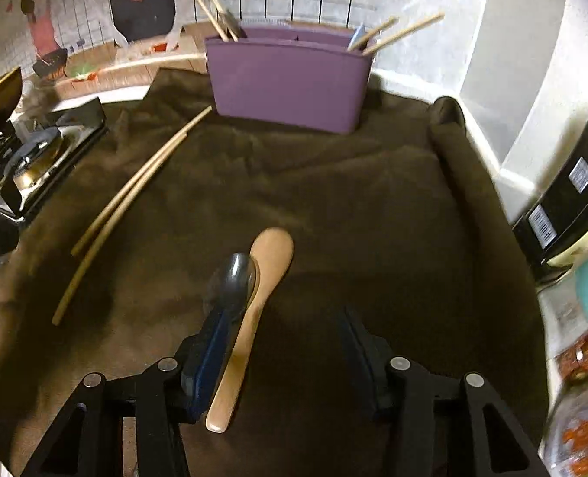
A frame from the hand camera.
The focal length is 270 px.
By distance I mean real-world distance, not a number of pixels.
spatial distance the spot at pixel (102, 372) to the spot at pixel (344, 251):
193 mm
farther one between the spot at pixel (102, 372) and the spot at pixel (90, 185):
the spot at pixel (90, 185)
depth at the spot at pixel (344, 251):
195 mm
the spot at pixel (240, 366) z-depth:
138 mm
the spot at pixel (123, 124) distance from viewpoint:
272 mm
